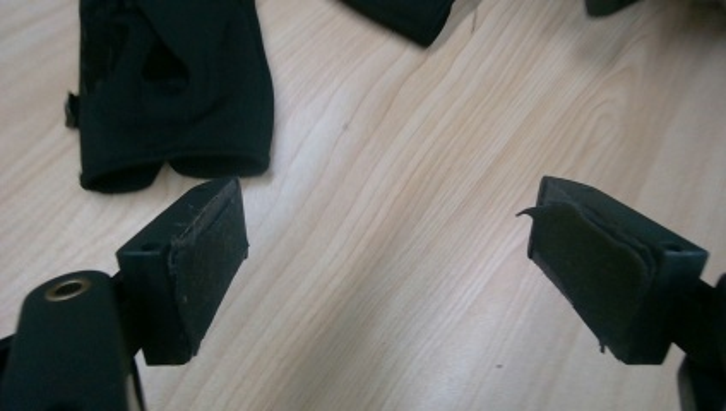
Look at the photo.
The depth at point (434,26) is 0.232 m.
Measured in 3D, the distance from point (519,83) to point (170,144) is 0.203 m.
Point (374,47) and point (216,107) sit about 0.105 m from each other.
When point (216,107) and point (374,47) are compared by camera distance, the farther is point (374,47).
From the viewpoint of this photo, point (170,144) is 0.166 m away.
Point (519,83) sits 0.233 m from the camera.
